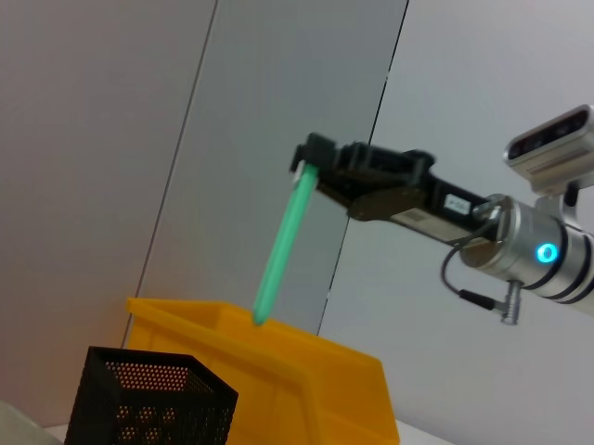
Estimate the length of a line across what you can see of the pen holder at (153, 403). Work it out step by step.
Actual size ≈ 9.8 cm
Edge pixels: (76, 395), (238, 395)
Apparent size = 238 − 76 = 162 px
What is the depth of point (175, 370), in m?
0.386
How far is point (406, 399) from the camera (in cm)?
80.2
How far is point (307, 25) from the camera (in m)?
0.664
